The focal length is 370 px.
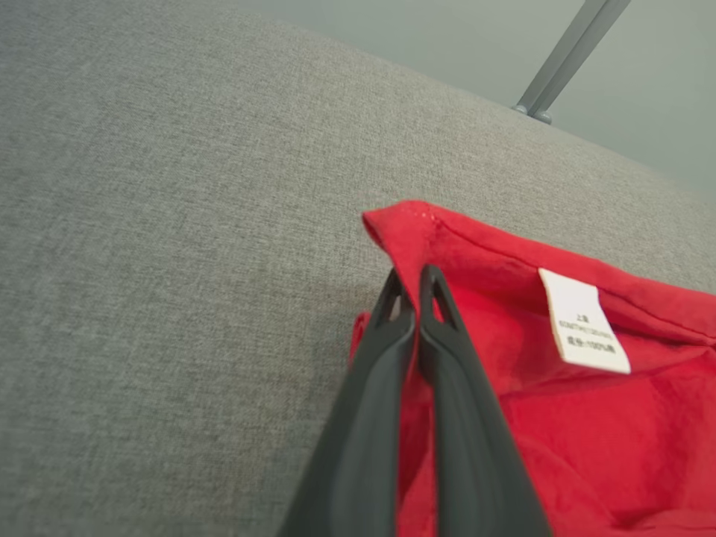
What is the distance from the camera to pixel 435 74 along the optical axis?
22.59 inches

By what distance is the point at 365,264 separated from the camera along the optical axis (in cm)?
16.1

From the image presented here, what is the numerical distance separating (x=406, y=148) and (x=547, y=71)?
517mm

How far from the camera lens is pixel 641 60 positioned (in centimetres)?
52.6

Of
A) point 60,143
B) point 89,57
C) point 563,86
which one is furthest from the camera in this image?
point 563,86

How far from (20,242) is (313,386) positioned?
0.110 meters

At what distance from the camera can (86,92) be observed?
0.575 ft

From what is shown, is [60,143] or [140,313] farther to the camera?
[60,143]

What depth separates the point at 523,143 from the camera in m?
0.269

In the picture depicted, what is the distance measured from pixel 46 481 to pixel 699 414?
25.3 centimetres

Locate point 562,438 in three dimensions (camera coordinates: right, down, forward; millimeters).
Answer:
(81, 68, 136)

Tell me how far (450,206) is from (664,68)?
648 millimetres

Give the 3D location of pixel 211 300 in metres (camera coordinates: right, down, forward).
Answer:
(-0.051, 0.011, 0.136)

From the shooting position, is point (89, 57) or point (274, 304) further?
point (89, 57)

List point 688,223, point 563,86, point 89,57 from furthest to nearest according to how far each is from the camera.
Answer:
point 563,86, point 688,223, point 89,57

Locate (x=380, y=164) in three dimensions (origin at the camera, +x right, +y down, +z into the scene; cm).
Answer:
(1.2, -5.8, 19.9)

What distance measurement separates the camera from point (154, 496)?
10.5cm

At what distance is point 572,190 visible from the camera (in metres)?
0.245

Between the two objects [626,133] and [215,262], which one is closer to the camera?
[215,262]

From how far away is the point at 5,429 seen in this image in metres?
0.104

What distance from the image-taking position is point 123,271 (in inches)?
5.28

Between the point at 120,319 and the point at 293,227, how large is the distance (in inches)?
2.71

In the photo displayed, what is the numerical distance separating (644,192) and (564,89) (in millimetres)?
400
